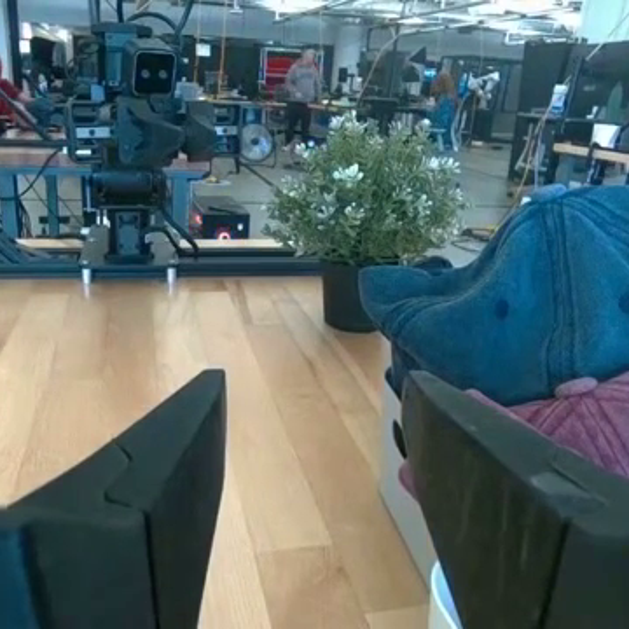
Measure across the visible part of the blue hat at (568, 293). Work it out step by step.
Physical size ≈ 9.1 cm
Opposite edges: (541, 194), (591, 376)
Size in pixels = √((591 − 541)² + (376 − 194)²) = 189 px
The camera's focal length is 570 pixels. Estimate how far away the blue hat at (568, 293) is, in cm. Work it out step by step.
Depth = focal length × physical size / size in pixels = 570 × 9.1 / 189 = 27.4 cm
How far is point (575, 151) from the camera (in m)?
3.245
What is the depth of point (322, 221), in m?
0.553
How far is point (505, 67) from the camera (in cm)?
414.2
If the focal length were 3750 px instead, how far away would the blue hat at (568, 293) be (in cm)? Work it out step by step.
Depth = focal length × physical size / size in pixels = 3750 × 9.1 / 189 = 180.6 cm
